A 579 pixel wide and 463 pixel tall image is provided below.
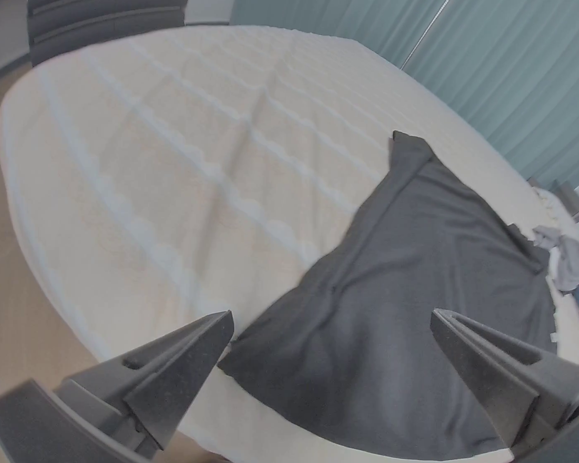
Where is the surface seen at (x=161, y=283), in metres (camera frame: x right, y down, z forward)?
(-0.083, 0.034, 0.131)

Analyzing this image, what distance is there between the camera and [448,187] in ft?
0.966

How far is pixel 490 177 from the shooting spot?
454mm

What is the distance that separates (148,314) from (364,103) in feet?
1.502

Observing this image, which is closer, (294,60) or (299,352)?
(299,352)

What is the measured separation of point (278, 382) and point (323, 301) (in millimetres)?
63

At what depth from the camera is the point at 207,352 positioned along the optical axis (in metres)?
0.083

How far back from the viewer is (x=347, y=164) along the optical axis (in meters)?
0.246

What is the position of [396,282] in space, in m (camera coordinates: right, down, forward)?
(0.093, 0.048, 0.175)

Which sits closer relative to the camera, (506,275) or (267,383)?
(267,383)

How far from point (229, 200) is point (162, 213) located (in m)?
0.052

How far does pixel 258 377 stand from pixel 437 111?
96.0 cm

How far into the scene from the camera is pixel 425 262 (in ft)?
0.647

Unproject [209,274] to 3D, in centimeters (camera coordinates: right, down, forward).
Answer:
(-5.4, 2.9, 14.3)

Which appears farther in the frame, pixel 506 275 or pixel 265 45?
pixel 265 45

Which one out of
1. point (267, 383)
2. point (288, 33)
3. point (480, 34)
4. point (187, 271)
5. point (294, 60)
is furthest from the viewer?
point (480, 34)

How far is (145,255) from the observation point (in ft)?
0.444

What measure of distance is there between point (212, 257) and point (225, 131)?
13.6cm

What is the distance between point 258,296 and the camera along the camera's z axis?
0.480 feet

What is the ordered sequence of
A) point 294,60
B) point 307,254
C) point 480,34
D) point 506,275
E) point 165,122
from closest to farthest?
point 307,254, point 165,122, point 506,275, point 294,60, point 480,34

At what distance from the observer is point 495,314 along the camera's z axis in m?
0.193

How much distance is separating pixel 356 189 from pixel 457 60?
4.948 feet

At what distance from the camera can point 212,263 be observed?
0.147m
